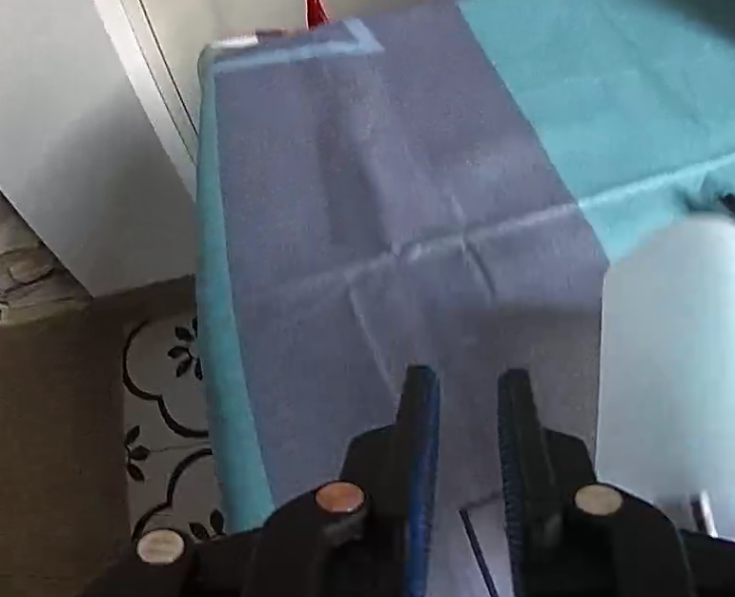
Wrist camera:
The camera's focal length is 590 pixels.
**Question:** ok so point (479, 291) and point (420, 167), which one is further away from the camera in this shot
Tell me briefly.
**Answer:** Of point (479, 291) and point (420, 167), the one with the larger depth is point (420, 167).

**Question:** Distance from the table at pixel (376, 189) to point (411, 242)? Measure in cm. Tell me briefly.
**Answer:** The actual distance between point (411, 242) and the table at pixel (376, 189) is close to 3.7 centimetres.

**Question:** Need to know the nearer one: point (411, 242) or point (580, 52). Tell me briefly.
**Answer:** Comparing point (411, 242) and point (580, 52), the smaller distance from the camera belongs to point (411, 242).

**Question:** depth of point (162, 402) relative to point (528, 508), how much more
Measure in cm. Tell me briefly.
**Answer:** Point (162, 402) is farther from the camera than point (528, 508) by 73.6 centimetres.

**Question:** Any idea how far point (420, 167) is from point (580, 52)? Measure in cm. Tell me briefly.
**Answer:** Point (420, 167) and point (580, 52) are 13.4 centimetres apart.

